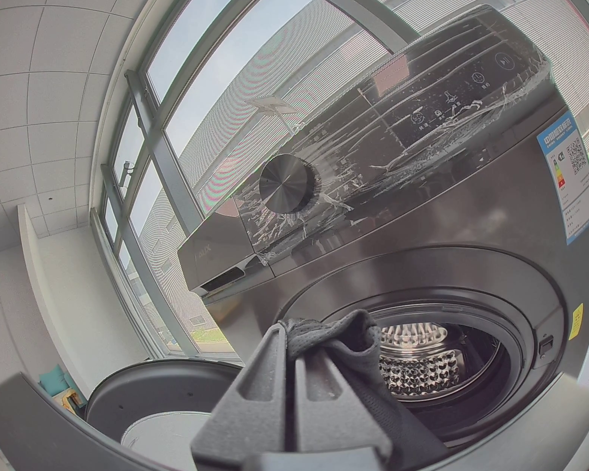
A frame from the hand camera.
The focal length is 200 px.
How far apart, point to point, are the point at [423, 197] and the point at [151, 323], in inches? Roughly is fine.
About 143 inches, straight-line.
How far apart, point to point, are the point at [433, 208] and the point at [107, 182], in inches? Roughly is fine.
About 128 inches, straight-line.
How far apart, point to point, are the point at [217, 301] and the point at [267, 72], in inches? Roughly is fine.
About 41 inches, straight-line.
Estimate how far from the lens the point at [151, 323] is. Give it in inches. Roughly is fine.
99 inches.
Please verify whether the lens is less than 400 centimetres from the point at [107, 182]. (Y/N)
Y.
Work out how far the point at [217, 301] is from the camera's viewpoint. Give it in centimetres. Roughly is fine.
Estimated at 32 centimetres.
